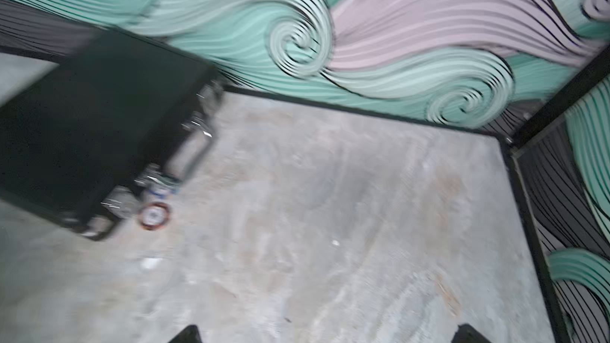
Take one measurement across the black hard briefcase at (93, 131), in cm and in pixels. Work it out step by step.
Actual size ≈ 22.2 cm
Edge pixels: (50, 71), (140, 196)
Apparent size = √((140 - 50)² + (196 - 71)²) = 154 px
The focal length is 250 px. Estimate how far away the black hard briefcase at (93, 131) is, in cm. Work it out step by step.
Distance from the camera = focal length · actual size / apparent size = 250 · 22.2 / 154 = 36.0 cm
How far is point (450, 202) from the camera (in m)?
0.454
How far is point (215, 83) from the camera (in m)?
0.443
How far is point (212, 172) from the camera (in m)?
0.403
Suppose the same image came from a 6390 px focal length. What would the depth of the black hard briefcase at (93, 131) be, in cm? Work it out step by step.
Distance from the camera = focal length · actual size / apparent size = 6390 · 22.2 / 154 = 921.2 cm
